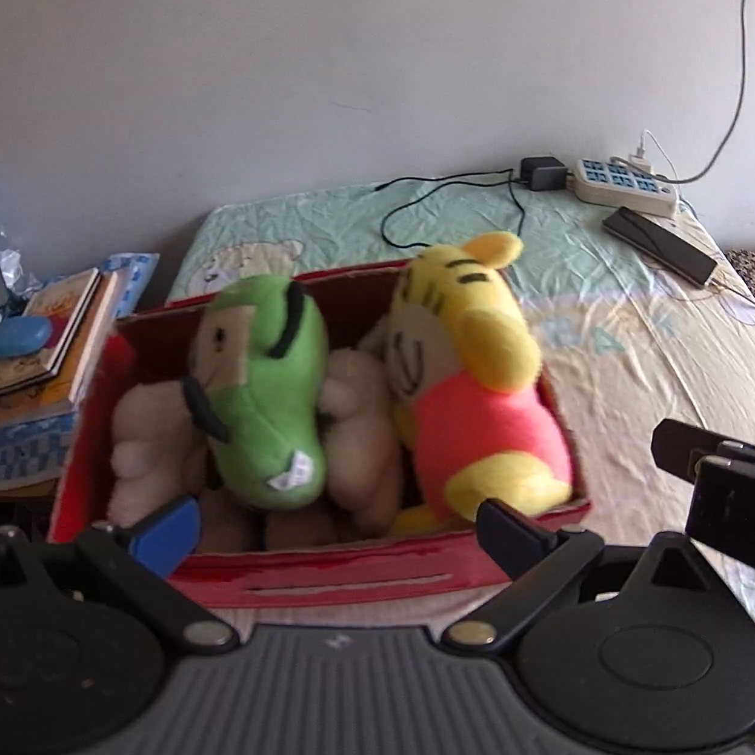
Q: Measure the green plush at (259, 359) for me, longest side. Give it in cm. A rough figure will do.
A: That's around 12 centimeters.
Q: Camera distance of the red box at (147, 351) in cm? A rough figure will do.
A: Close to 34 centimeters.
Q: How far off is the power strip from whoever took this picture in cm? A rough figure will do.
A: 51 centimeters, roughly.
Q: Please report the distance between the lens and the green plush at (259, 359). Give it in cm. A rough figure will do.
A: 22 centimeters from the camera.
